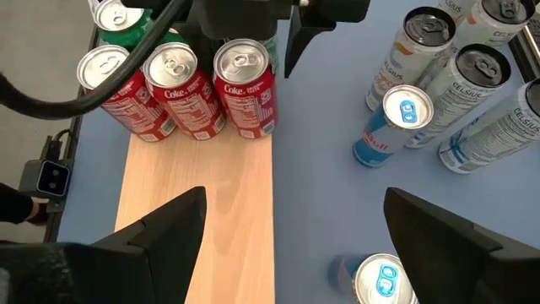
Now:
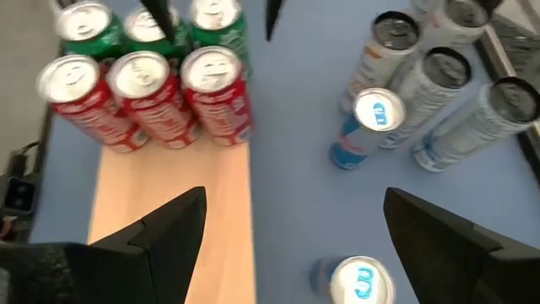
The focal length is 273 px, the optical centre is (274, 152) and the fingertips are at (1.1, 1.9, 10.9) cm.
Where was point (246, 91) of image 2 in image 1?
[274, 85]
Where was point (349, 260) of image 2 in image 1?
[372, 257]
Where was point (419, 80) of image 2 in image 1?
[452, 78]
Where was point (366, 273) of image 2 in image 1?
[390, 271]
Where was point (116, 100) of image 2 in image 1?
[148, 89]
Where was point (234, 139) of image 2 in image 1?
[259, 132]
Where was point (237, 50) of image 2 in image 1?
[266, 43]
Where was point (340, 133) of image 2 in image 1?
[365, 130]
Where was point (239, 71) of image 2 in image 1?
[268, 64]
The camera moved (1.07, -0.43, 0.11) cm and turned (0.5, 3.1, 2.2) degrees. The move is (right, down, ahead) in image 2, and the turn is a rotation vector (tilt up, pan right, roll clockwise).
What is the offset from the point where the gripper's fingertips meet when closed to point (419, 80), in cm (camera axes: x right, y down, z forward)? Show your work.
In image 1: (452, 78)
Lens distortion: small
Without the rotation = (452, 78) rotated by (-0.5, -3.1, -2.2) degrees = (428, 77)
Shift in x = 428 - 419 = 9 px, too small to triangulate
Depth by eye ≈ 28.6 cm
Right of the camera ≈ 15.4 cm
Down from the camera ≈ -7.6 cm
Offset = (right, down, depth) - fingertips = (15.4, -7.6, 28.6) - (1.1, 1.9, 10.9) = (14.3, -9.5, 17.7) cm
Would closing now pinch that exact spot? no
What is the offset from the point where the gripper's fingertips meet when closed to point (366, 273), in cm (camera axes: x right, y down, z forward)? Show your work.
In image 1: (390, 271)
Lens distortion: small
Without the rotation = (390, 271) rotated by (-0.5, -3.1, -2.2) degrees = (378, 267)
Shift in x = 378 - 366 = 12 px
Pixels from centre = 378 - 274 = 104 px
Depth = (focal length * move right - pixels from centre * move ahead) / shift = (273 * 1.07 - 104 * 0.11) / 12 = (292.11 - 11.44) / 12 = 280.67 / 12 = 23.4 cm
Right of the camera ≈ 8.0 cm
Down from the camera ≈ 10.5 cm
Offset = (right, down, depth) - fingertips = (8.0, 10.5, 23.4) - (1.1, 1.9, 10.9) = (6.9, 8.6, 12.5) cm
Would closing now pinch that exact spot? no
